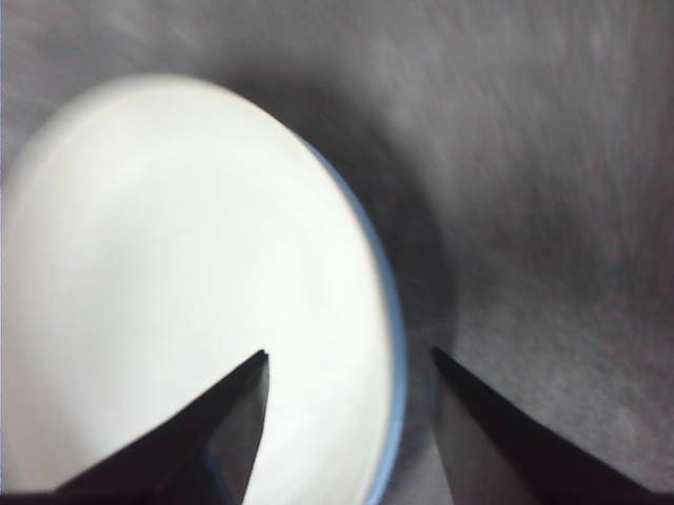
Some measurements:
depth of the white plate @ 180,296
I need it in cm. Roughly is fine. 22
Is the distance from the camera to point 380,319 smaller than the distance from the camera to point 372,96? Reply YES or NO. YES
Please compute the straight-line distance between point 372,96 and the white plate @ 180,296. I need it in cm. Roughly is fine. 12
Depth estimate for point 278,243, please. I need it in cm. Roughly is fine. 19
Please determine whether point 497,304 is closer to the camera than point 166,386. Reply YES or NO. YES
Estimate the distance from the camera to point 336,67. I need it in cm. Roughly is fine. 20
How far away does point 4,408 sit from the point where this was shot, in cm? Roughly is fine. 23
